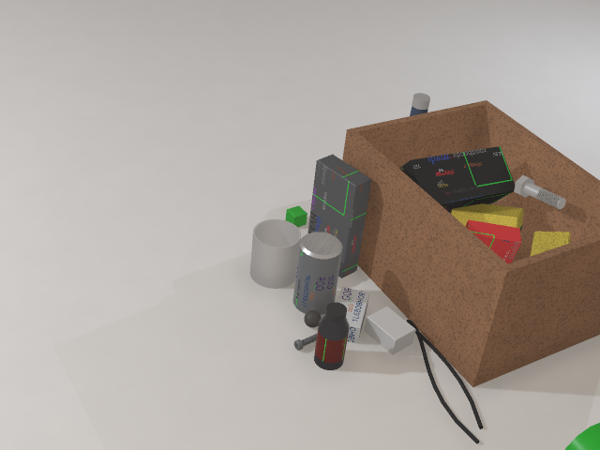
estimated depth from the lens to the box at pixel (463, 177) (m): 1.40
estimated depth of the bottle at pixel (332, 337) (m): 1.25
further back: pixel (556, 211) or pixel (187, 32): pixel (187, 32)
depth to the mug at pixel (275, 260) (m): 1.39
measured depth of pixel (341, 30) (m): 2.30
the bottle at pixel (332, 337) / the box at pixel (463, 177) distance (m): 0.36
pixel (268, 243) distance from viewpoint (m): 1.46
